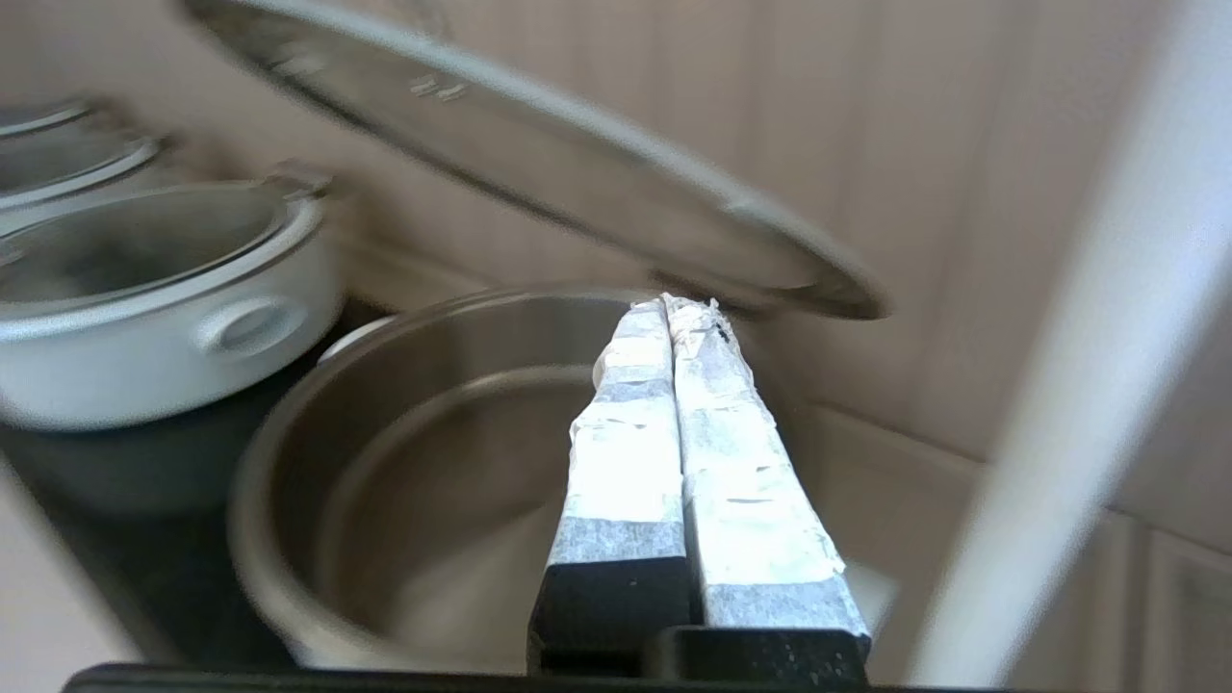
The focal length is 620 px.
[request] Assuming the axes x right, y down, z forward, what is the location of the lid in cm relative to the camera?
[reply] -92.3, -38.2, 98.6
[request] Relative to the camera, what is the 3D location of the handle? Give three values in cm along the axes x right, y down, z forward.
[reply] -31.1, -2.0, 52.0
